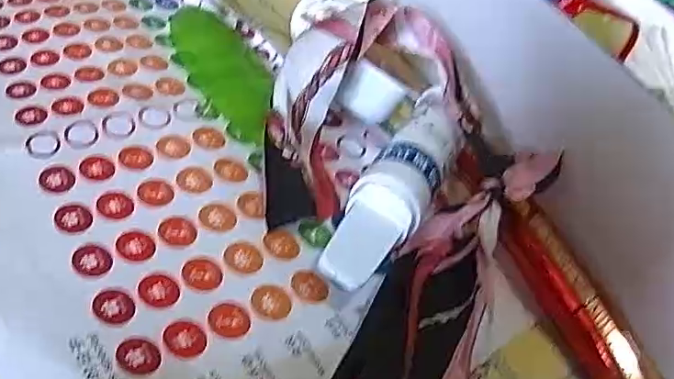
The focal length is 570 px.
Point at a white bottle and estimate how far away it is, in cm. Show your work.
Location: (391, 197)
Edge pixels: (365, 170), (426, 215)
Apparent size = sqrt((426 - 365)**2 + (215 - 170)**2) = 76 px
Physical size ~ 2.2 cm
Distance from the camera = focal length * physical size / apparent size = 570 * 2.2 / 76 = 16.5 cm
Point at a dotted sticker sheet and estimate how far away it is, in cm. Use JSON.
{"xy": [131, 288], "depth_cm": 14.4}
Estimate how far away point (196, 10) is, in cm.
22.9
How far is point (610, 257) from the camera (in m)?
0.174
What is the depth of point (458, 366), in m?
0.140
